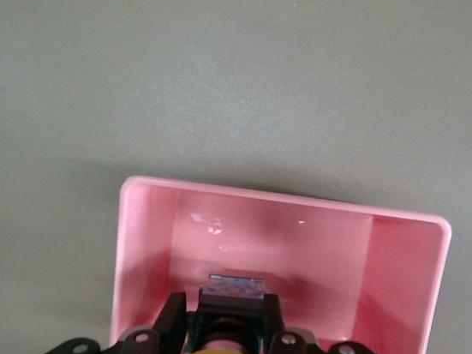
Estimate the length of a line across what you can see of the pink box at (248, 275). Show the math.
True size ≈ 14.3 cm
Edge pixels: (117, 257), (435, 301)
Size in the image = √((435 − 117)² + (301 − 257)²) = 321 px
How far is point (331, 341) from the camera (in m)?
0.221
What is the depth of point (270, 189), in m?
0.212
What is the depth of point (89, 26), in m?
0.202
